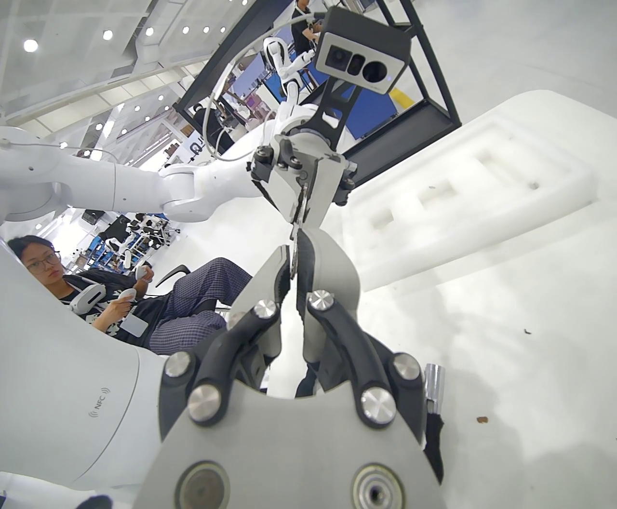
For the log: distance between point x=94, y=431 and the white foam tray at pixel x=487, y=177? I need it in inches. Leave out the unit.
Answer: 24.8
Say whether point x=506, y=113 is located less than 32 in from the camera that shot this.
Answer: yes
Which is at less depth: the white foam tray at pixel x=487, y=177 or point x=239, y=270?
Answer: white foam tray at pixel x=487, y=177
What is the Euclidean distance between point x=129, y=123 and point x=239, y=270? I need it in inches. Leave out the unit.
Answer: 239.4
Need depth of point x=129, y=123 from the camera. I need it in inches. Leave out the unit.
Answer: 199.3
